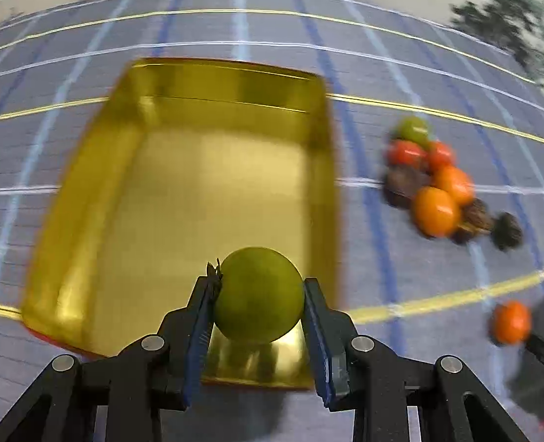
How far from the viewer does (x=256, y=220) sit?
0.220 m

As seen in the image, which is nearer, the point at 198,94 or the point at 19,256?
the point at 19,256

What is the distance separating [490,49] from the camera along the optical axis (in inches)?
20.39

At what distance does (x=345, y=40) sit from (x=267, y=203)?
1.000 ft

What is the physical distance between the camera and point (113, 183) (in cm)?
21.6

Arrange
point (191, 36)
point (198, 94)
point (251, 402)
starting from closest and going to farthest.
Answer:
point (251, 402) → point (198, 94) → point (191, 36)

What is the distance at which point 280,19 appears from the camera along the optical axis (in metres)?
0.380

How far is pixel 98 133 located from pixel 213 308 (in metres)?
0.166

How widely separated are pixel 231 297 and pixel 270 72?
0.196 meters

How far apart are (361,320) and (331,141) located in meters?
0.126

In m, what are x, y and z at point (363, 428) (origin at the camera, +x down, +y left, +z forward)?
(0.043, -0.019, 0.050)

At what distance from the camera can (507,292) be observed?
0.718 feet

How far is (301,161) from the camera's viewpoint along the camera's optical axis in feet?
0.821

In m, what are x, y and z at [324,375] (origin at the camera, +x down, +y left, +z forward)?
(0.040, -0.014, 0.072)

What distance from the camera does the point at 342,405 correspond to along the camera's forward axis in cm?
6.6

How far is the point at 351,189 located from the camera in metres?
0.245

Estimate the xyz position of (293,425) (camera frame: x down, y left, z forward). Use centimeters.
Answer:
(12.8, -1.5, 15.8)

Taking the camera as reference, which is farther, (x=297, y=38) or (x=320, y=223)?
(x=297, y=38)

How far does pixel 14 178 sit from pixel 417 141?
1.255 ft

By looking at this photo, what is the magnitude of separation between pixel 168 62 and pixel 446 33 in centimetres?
60.5

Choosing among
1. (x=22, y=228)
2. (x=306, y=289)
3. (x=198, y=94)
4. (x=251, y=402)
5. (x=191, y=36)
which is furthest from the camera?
(x=191, y=36)

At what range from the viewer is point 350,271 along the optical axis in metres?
0.211

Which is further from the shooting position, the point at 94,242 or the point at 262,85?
the point at 262,85
